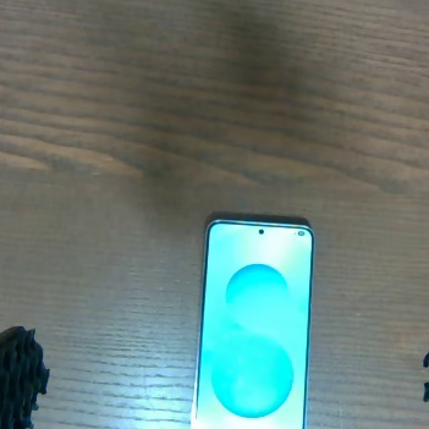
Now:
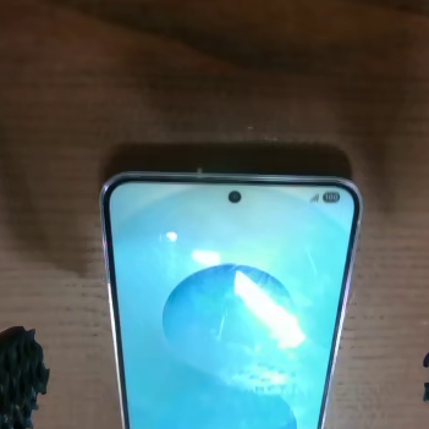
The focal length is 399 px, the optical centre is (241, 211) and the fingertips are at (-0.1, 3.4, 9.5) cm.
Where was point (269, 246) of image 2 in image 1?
[275, 255]
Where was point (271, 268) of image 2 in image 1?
[276, 266]
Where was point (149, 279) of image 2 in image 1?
[222, 269]
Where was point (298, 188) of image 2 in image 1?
[288, 229]
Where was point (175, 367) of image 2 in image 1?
[229, 320]
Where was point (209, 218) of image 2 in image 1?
[250, 241]
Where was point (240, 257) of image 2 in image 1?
[262, 260]
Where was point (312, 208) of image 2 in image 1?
[293, 238]
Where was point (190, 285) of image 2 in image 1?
[240, 273]
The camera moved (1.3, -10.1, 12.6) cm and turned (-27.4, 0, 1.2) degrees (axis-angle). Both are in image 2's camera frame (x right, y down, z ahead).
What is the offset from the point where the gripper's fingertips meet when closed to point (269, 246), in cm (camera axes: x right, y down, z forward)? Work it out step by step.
Same point in image 1: (275, 255)
Lens distortion: small
With the camera's turn undone = (275, 255) rotated by (27.4, 0, -1.2) degrees = (276, 56)
Shift in y = 56 − 246 = -190 px
Pixels from centre = 56 − 211 = -155 px
Depth = (focal length × move down − pixels from centre × move ahead) ÷ shift = (399 × (-10.1) − (-155) × 12.6) ÷ (-190) = (-4029.9 − (-1953)) ÷ (-190) = -2076.9 ÷ (-190) = 10.9 cm
Right of the camera = (x − centre x) × depth ÷ focal length = (269 − 241) × 10.9 ÷ 399 = 0.8 cm
Down from the camera = (y − centre y) × depth ÷ focal length = (246 − 211) × 10.9 ÷ 399 = 1.0 cm
Offset = (right, down, depth) − fingertips = (0.8, 1.0, 10.9) − (-0.1, 3.4, 9.5) = (0.9, -2.4, 1.4) cm
Would closing now pinch that exact spot? no
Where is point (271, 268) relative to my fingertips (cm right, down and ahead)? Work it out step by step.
Same point in image 1: (276, 266)
Lens distortion: small
With the camera's turn undone = (276, 266) rotated by (27.4, 0, -1.2) degrees = (277, 68)
Shift in y = 68 − 268 = -200 px
Pixels from centre = 68 − 211 = -143 px
Depth = (focal length × move down − pixels from centre × move ahead) ÷ shift = (399 × (-10.1) − (-143) × 12.6) ÷ (-200) = (-4029.9 − (-1801.8)) ÷ (-200) = -2228.1 ÷ (-200) = 11.1 cm
Right of the camera = (x − centre x) × depth ÷ focal length = (271 − 241) × 11.1 ÷ 399 = 0.8 cm
Down from the camera = (y − centre y) × depth ÷ focal length = (268 − 211) × 11.1 ÷ 399 = 1.6 cm
Offset = (right, down, depth) − fingertips = (0.8, 1.6, 11.1) − (-0.1, 3.4, 9.5) = (0.9, -1.8, 1.6) cm
Would closing now pinch that exact spot? no
